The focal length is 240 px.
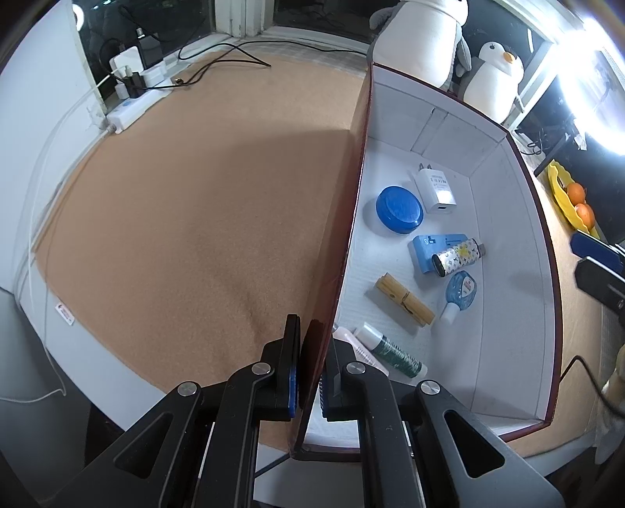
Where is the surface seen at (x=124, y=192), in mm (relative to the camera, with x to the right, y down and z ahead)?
(-207, -77, 206)

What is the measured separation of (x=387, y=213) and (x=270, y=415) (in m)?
0.193

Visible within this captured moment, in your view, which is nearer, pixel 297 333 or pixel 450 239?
pixel 297 333

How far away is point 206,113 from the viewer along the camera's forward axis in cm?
26.1

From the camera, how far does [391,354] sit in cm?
16.1

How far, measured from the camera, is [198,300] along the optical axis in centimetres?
17.9

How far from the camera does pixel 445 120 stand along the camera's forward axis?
0.213 metres

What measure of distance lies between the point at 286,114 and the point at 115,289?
0.285m

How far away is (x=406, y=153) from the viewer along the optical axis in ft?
0.888

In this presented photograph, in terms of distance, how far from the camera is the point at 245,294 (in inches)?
7.32

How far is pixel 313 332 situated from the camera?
0.097 meters

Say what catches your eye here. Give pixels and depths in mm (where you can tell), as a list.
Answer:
- blue lid (399, 204): 215 mm
- white cap (369, 336): 162 mm
- pink bottle (346, 337)

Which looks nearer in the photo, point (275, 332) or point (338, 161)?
point (275, 332)

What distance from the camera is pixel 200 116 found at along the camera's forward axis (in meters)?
0.259

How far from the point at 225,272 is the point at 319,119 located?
226 millimetres

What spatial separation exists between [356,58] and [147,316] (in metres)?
0.611

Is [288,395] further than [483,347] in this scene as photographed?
No

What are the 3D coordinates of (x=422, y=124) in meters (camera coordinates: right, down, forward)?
(0.137, -0.164, 0.232)
